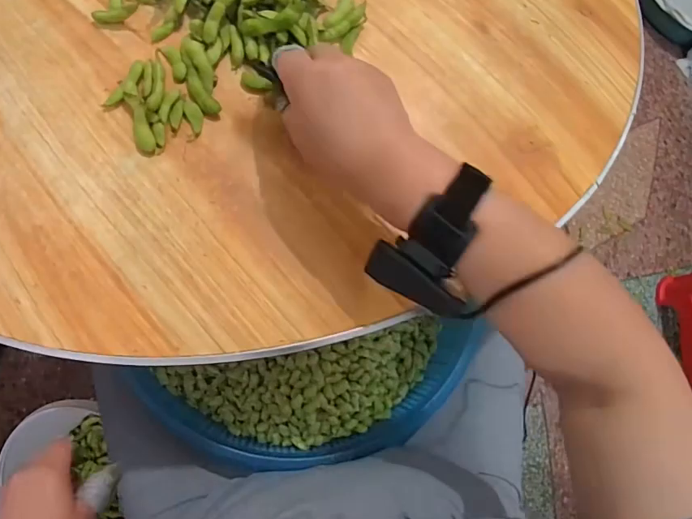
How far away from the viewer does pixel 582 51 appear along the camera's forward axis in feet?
1.51

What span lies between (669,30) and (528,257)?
6.223 ft

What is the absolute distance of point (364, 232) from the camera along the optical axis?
37.1 cm

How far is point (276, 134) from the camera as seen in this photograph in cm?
38.0

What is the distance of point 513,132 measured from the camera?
0.41 m

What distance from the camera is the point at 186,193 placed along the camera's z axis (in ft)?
1.17

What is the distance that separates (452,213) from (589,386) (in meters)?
0.13

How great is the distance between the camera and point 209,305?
34.1cm

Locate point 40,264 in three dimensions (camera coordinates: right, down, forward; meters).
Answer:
(-0.229, 0.002, 0.326)

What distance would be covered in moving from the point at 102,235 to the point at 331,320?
0.18 meters

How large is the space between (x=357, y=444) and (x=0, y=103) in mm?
484

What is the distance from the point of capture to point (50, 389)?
96.7cm

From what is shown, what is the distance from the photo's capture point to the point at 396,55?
41.6 cm

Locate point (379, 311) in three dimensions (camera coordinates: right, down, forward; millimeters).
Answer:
(24, 37, 357)

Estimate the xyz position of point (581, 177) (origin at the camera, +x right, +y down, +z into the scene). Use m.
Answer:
(0.218, -0.075, 0.418)

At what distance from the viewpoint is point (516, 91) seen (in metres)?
0.43

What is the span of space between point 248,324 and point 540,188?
0.874ft
